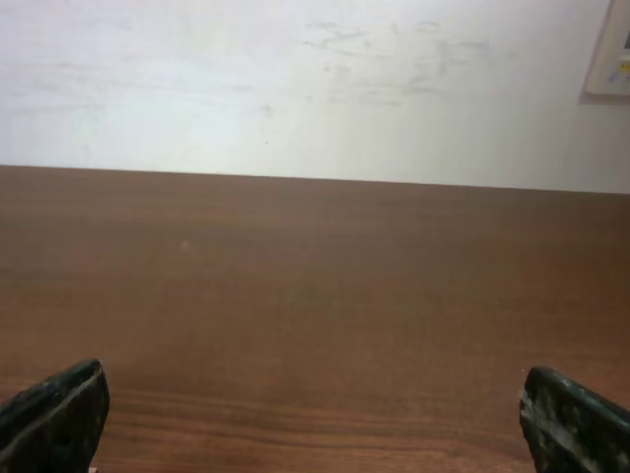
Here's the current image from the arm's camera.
Now find how far point (542,293) is from point (125,206). Use centimeters. Tell me briefly.
About 48.1 cm, straight-line.
What's the range from the camera to point (125,206), in centimeters? Tell me briefly.
53.3 cm, roughly.
camera to point (593,90) distance pls
Use centimeters. Tell me briefly.
I'd estimate 53.9 cm.
Which is at a greater distance from the camera, point (248,377) or point (542,293)? Tell me briefly.
I'd go with point (542,293).
What's the depth of point (353,293) in this frame, in centimeters? Tell me briefly.
It's roughly 39.9 cm from the lens.
Check whether the distance from the camera to point (47,288) is below 23 cm.
no
